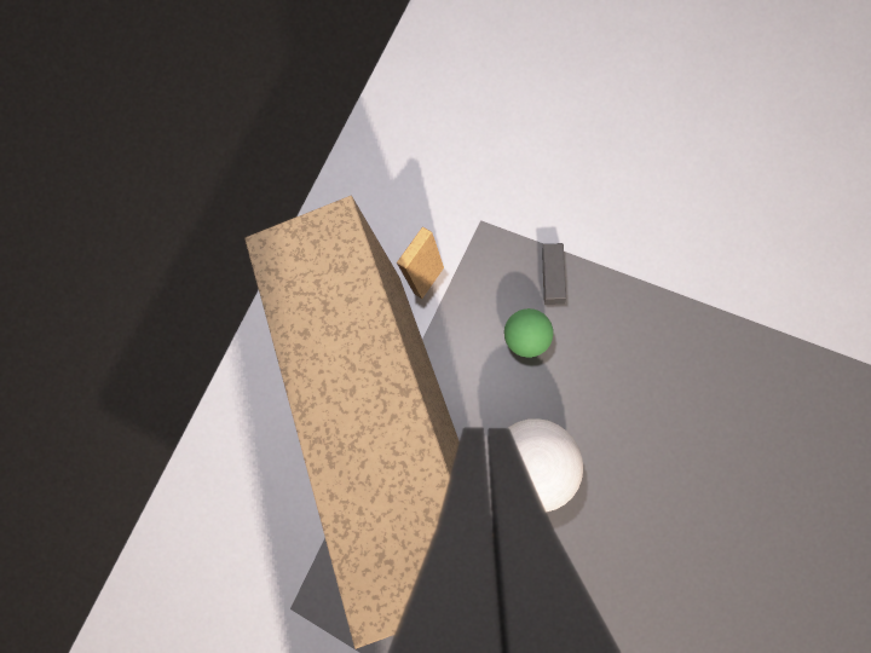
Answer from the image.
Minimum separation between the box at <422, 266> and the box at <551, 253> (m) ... 0.087 m
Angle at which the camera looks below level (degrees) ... 73 deg
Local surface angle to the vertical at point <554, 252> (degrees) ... 90 deg
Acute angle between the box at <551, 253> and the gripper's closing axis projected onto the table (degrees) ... 89 deg
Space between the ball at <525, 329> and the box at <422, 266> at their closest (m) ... 0.078 m
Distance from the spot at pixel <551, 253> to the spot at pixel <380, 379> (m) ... 0.217 m
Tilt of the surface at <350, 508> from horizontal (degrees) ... 0 deg
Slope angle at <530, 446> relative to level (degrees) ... 23 deg
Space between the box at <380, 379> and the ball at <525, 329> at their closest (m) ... 0.065 m
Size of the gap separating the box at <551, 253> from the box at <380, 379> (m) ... 0.109 m
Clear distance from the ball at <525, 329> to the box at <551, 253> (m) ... 0.014 m
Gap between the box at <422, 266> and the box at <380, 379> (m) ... 0.007 m
